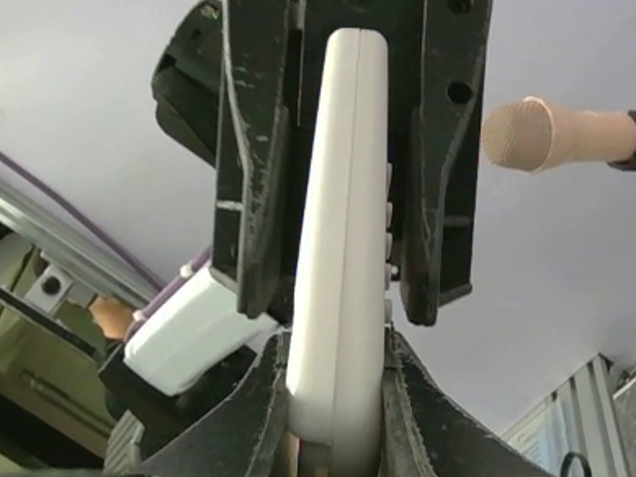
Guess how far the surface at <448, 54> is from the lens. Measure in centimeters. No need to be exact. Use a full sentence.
The surface at <448, 54> appears at a camera distance of 22 cm.

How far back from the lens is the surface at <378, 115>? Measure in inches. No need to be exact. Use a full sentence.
In this image, the depth of the surface at <378, 115> is roughly 6 in.

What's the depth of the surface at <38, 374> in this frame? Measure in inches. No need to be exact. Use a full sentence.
The z-distance from the camera to the surface at <38, 374> is 179 in.

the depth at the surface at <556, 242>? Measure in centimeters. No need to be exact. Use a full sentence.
The camera is separated from the surface at <556, 242> by 76 cm.

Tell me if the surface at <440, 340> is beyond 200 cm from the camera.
no

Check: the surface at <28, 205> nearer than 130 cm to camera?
yes

